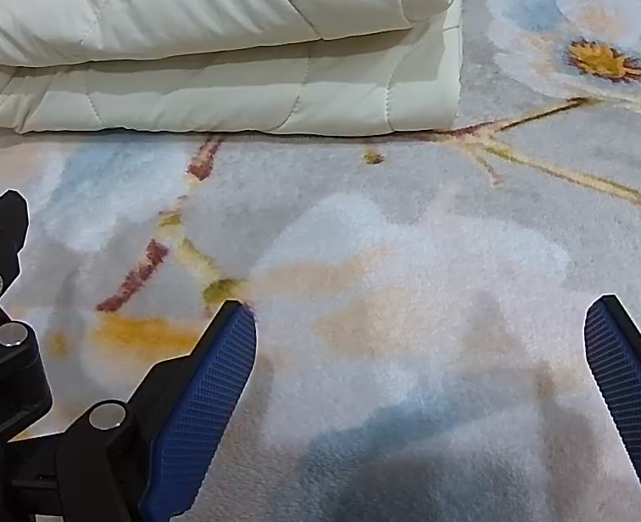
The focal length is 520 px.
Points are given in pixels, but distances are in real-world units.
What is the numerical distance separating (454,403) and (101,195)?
0.162m

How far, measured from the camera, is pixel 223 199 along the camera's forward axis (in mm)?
205

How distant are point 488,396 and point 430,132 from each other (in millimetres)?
130

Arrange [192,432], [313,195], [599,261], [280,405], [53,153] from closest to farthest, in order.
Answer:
[192,432] < [280,405] < [599,261] < [313,195] < [53,153]

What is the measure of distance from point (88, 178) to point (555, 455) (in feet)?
0.689

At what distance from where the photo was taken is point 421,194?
7.90 inches

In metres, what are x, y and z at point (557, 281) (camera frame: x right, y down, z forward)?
(0.080, 0.009, 0.167)

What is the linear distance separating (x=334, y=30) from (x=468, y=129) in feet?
0.269

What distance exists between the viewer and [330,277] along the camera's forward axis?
17.6 centimetres

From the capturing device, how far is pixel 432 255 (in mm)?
180

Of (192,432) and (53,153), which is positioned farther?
(53,153)

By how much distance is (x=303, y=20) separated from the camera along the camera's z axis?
0.593 feet

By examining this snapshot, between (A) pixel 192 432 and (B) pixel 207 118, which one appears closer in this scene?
(A) pixel 192 432

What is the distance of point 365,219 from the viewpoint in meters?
0.194

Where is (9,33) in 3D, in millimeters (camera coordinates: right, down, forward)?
(-146, -92, 191)

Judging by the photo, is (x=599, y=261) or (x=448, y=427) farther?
(x=599, y=261)

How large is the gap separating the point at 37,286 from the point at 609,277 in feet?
0.685

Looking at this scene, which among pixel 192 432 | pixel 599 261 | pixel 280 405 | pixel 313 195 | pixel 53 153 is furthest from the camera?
pixel 53 153

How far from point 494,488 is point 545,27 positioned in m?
0.284

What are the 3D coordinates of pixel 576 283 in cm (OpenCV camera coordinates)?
(8.7, 1.0, 16.5)

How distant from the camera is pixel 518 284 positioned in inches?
6.59

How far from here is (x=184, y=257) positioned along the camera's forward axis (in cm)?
18.5

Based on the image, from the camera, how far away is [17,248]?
14.0cm
